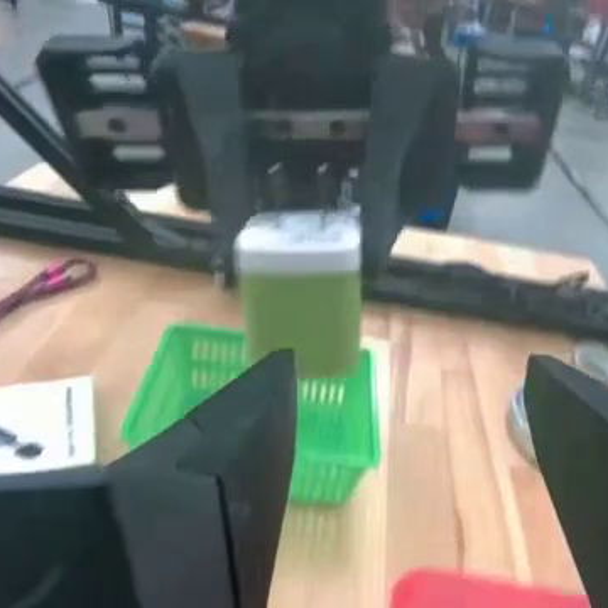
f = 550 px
How far does the TCP still need to travel forward to reach the level of the green charger cube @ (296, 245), in centimetres?
4.5cm forward.

What is the lateral distance, with direction, from the gripper tips to the green charger cube, in centimetres?
Maybe 3.1cm left.

What's the gripper-frame vertical offset between the gripper's line and the green charger cube, in centimetres?
1.8cm up.

